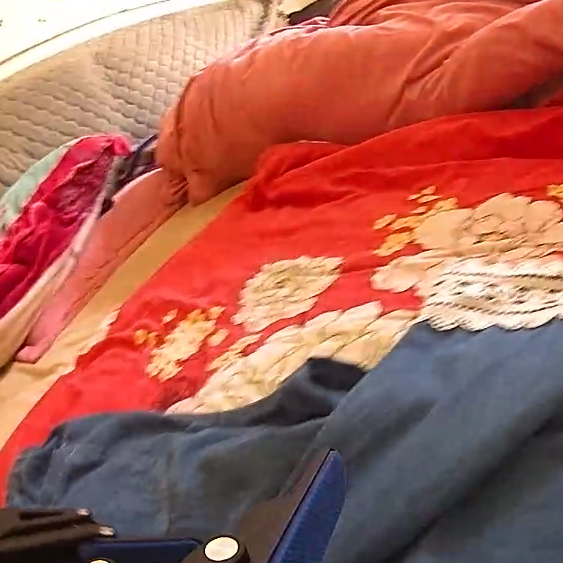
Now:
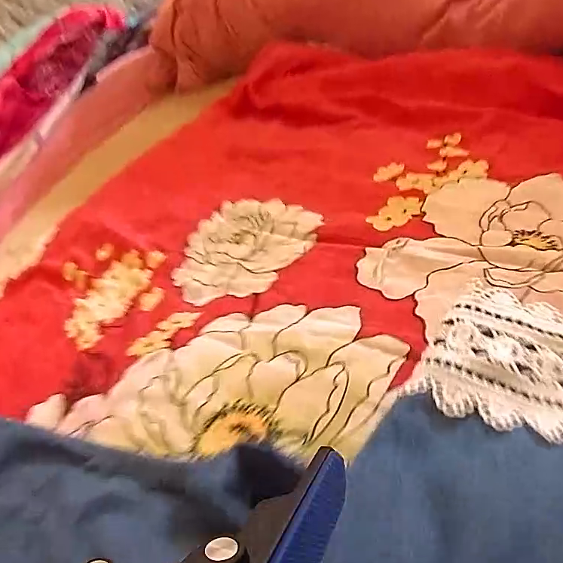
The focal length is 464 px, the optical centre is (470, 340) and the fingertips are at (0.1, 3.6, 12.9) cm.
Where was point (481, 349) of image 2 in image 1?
[460, 292]
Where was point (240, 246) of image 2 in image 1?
[282, 289]
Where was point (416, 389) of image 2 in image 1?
[419, 321]
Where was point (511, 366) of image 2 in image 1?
[480, 298]
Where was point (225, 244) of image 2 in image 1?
[271, 290]
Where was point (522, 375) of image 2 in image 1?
[487, 301]
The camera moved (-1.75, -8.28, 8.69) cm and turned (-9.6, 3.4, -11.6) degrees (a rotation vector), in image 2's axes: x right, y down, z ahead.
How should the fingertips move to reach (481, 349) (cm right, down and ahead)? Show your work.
Same point in image 1: (460, 292)
Lens distortion: small
Corrected for the turn = (460, 292) rotated by (9.6, -3.4, 11.6) degrees = (450, 208)
Disparity in y = 208 - 349 = -141 px
Pixels from centre = 208 - 340 = -132 px
Depth = (focal length × move down - pixels from centre × move ahead) / disparity = (464 × (-8.28) - (-132) × 8.69) / (-141) = (-3841.92 - (-1147.08)) / (-141) = -2694.84 / (-141) = 19.1 cm
Right of the camera = (x - centre x) × depth / focal length = (481 - 470) × 19.1 / 464 = 0.5 cm
Down from the camera = (y - centre y) × depth / focal length = (349 - 340) × 19.1 / 464 = 0.4 cm
Offset = (right, down, depth) - fingertips = (0.5, 0.4, 19.1) - (0.1, 3.6, 12.9) = (0.4, -3.2, 6.2) cm
Between the fingers? no
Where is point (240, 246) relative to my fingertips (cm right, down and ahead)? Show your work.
Same point in image 1: (282, 289)
Lens distortion: significant, but it mostly cancels in the depth
Corrected for the turn = (282, 289) rotated by (9.6, -3.4, 11.6) degrees = (264, 163)
Disparity in y = 163 - 246 = -83 px
Pixels from centre = 163 - 340 = -177 px
Depth = (focal length × move down - pixels from centre × move ahead) / disparity = (464 × (-8.28) - (-177) × 8.69) / (-83) = (-3841.92 - (-1538.13)) / (-83) = -2303.79 / (-83) = 27.8 cm
Right of the camera ≈ -15.5 cm
Down from the camera ≈ -6.3 cm
Offset = (right, down, depth) - fingertips = (-15.5, -6.3, 27.8) - (0.1, 3.6, 12.9) = (-15.6, -9.9, 14.9) cm
Between the fingers? no
